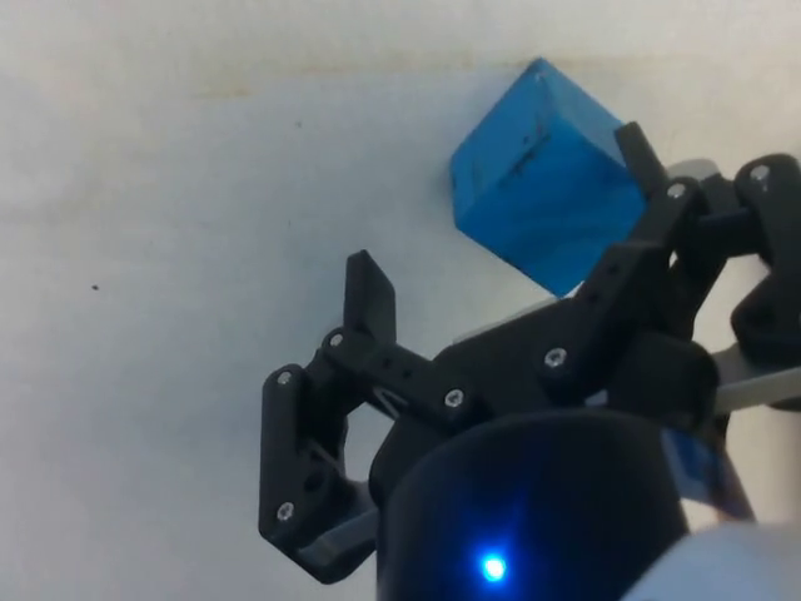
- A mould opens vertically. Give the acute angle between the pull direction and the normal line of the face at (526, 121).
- 88 degrees
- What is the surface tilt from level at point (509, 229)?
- 13 degrees
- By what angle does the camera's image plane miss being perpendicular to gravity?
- 38 degrees
